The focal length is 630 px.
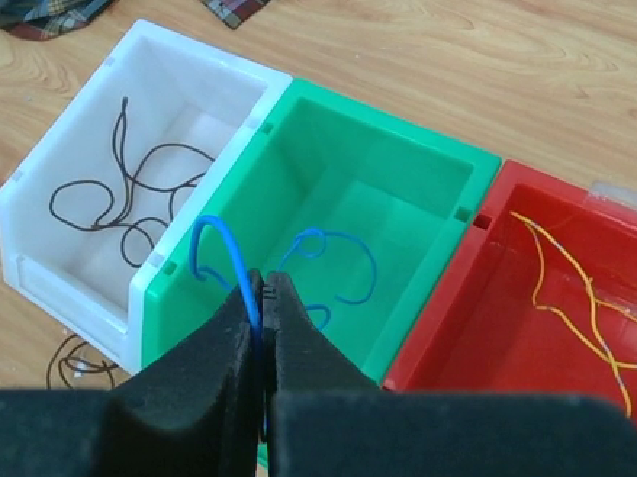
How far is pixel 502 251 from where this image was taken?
0.338 m

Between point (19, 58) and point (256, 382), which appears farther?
point (19, 58)

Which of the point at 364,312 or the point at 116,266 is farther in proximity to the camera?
the point at 116,266

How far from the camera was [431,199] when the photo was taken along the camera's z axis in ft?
1.170

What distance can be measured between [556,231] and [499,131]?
107 mm

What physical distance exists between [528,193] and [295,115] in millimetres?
126

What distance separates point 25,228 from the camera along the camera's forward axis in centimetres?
36.4

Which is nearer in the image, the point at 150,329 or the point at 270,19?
the point at 150,329

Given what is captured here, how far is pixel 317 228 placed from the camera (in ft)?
1.263

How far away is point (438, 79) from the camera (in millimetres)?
413

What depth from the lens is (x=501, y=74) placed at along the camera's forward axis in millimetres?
404

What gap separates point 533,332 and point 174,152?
0.257m

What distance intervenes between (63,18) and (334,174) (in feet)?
0.932

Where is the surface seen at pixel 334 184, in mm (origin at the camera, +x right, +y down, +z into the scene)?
(10, -34, 392)

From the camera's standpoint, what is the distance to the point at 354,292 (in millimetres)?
366

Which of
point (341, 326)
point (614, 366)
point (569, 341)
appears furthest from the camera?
point (341, 326)

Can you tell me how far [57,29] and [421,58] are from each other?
30.2 centimetres

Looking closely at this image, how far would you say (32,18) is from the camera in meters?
0.493

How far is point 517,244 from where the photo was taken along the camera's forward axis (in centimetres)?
33.3

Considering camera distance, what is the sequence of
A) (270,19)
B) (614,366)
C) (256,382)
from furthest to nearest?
(270,19)
(614,366)
(256,382)

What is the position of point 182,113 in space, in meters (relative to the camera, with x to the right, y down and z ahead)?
(-0.097, -0.089, 0.438)

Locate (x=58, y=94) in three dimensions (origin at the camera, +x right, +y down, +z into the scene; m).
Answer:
(-0.206, -0.114, 0.479)

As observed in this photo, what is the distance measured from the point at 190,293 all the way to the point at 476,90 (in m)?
0.225
